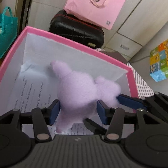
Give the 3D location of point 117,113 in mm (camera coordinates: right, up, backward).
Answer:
(28, -25, -95)

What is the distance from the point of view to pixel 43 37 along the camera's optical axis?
16.4 centimetres

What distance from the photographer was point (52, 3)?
0.66m

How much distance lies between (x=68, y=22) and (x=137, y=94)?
1.978 ft

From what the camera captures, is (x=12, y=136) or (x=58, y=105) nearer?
(x=12, y=136)

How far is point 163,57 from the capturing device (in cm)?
67.1

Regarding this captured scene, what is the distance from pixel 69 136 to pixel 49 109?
0.05 meters

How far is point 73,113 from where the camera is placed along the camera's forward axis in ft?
0.46

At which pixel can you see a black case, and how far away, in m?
[75, 30], 0.641 m

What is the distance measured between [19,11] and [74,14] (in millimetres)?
604

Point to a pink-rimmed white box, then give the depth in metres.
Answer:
(79, 55), 0.196 metres

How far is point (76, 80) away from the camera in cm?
15.1

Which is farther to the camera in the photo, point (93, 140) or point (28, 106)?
point (28, 106)

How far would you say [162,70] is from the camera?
0.66m

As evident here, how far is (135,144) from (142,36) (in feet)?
3.58

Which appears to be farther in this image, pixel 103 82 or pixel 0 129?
pixel 103 82

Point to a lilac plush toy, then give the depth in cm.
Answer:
[75, 91], 14.4 cm

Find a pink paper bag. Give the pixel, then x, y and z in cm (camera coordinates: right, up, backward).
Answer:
[95,2], at (7.2, 46.9, -56.7)

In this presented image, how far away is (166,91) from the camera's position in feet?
2.29

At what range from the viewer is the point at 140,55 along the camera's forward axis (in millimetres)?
1057

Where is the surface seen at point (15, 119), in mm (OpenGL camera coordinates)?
(-49, -27, -74)

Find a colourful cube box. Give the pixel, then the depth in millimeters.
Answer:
(163, 60), 662 millimeters
